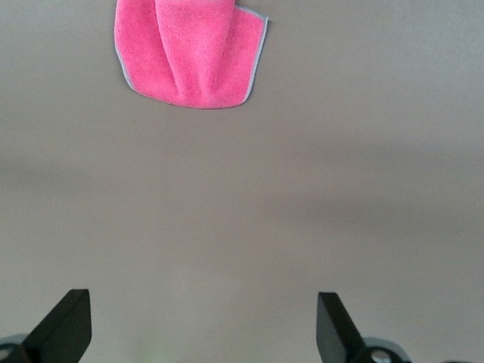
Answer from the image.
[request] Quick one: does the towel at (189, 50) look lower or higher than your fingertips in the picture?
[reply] higher
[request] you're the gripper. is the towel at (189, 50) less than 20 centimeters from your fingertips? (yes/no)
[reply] no
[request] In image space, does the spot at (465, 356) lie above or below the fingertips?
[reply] below
